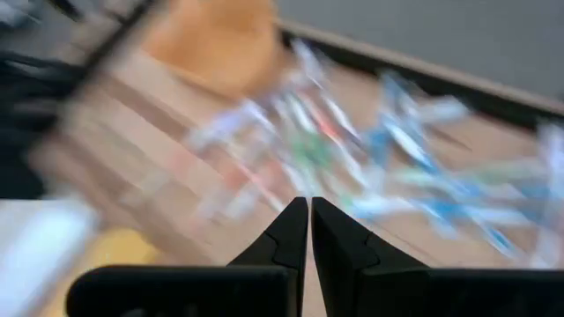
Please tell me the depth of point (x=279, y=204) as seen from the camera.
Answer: 351 millimeters.
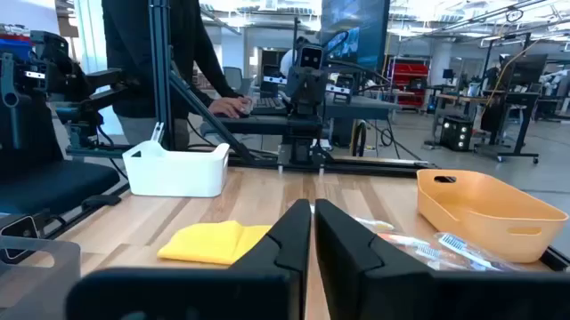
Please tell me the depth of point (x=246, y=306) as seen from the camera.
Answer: 36 millimeters.
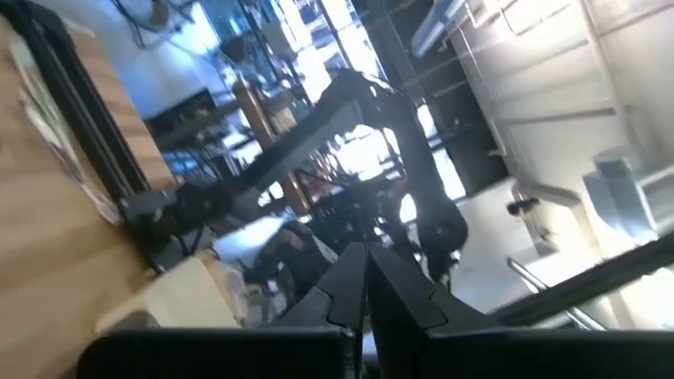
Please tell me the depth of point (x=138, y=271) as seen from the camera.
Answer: 485 millimeters.
